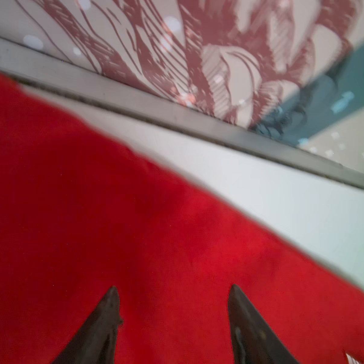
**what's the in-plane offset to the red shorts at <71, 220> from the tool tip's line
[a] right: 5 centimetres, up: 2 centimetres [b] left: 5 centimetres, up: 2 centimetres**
[b] left: 5 centimetres, up: 2 centimetres

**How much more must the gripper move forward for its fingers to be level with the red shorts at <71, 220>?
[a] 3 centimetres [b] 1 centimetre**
[a] 3 centimetres

